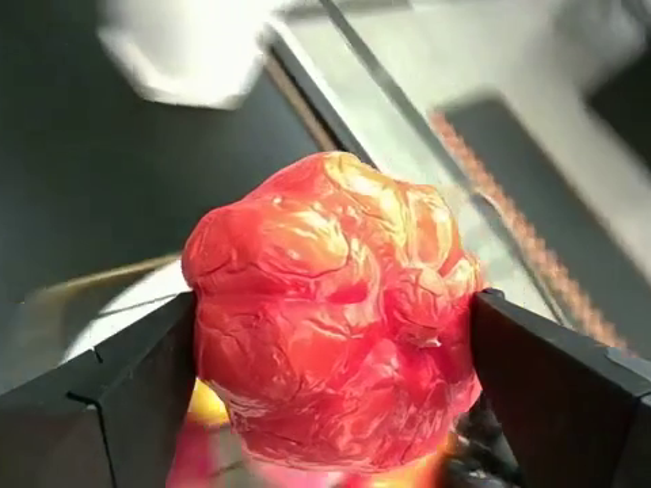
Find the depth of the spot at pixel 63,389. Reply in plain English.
Its depth is about 2.4 inches.

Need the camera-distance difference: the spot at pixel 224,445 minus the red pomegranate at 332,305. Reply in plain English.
My estimate is 7.4 inches.

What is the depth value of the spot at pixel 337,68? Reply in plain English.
Estimated at 69.1 inches.

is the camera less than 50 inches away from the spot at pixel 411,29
No

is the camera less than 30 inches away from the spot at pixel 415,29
No

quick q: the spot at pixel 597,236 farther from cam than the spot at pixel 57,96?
Yes

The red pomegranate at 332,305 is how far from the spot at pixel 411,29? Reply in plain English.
approx 88.3 inches

